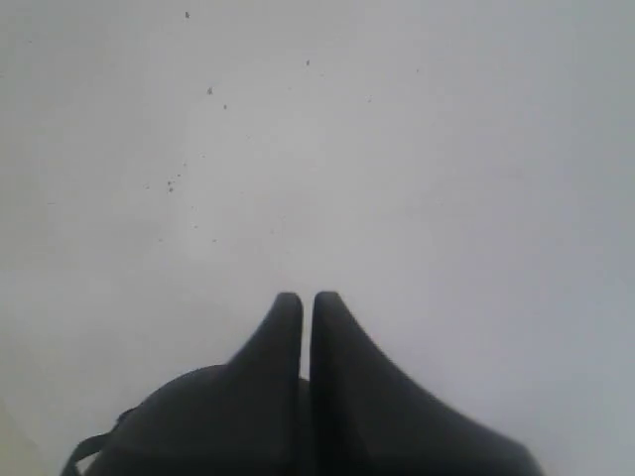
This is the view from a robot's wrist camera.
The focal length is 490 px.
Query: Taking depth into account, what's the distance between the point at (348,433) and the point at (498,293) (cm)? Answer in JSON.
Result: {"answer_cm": 60.5}
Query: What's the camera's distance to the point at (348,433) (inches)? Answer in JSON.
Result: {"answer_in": 2.4}
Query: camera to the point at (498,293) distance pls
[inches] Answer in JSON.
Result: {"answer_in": 24.3}
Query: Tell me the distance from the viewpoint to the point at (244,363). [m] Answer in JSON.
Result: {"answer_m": 0.082}
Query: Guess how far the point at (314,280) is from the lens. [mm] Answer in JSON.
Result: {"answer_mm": 641}
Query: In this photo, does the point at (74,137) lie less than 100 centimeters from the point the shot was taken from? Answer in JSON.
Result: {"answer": true}
